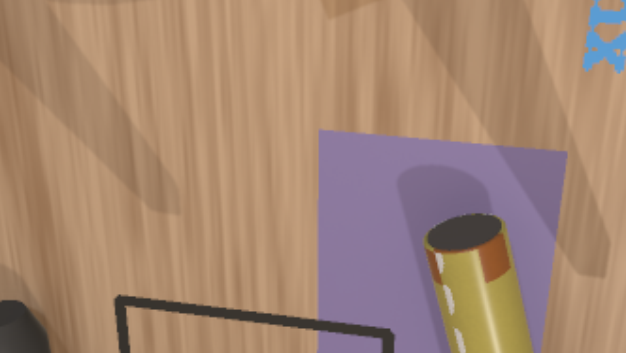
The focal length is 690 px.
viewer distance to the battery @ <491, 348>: 0.113 metres
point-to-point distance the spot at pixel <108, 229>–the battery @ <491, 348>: 0.077 metres
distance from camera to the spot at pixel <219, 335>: 0.144 metres
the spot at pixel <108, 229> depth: 0.141 metres
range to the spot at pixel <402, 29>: 0.111 metres
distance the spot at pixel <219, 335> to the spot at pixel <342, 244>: 0.034 metres
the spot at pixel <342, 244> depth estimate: 0.129 metres
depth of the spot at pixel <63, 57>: 0.130 metres
